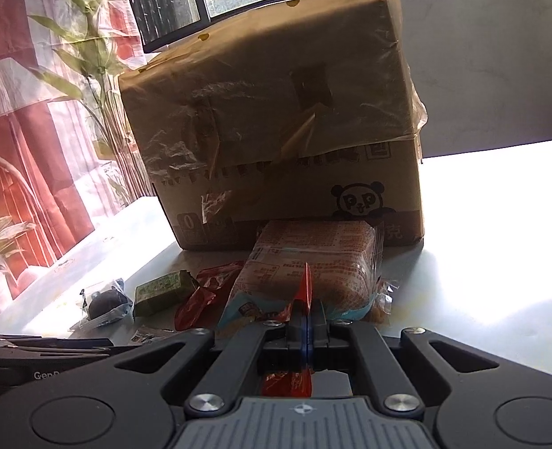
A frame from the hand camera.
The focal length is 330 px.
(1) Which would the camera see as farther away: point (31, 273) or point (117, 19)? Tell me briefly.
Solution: Point (117, 19), by depth.
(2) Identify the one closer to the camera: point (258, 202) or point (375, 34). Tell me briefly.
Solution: Point (375, 34) is nearer the lens.
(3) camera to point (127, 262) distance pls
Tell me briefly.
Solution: That's 44.3 cm.
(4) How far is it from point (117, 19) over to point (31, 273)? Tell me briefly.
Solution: They're about 70.3 cm apart.
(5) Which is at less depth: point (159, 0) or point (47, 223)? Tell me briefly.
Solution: Point (47, 223) is closer.
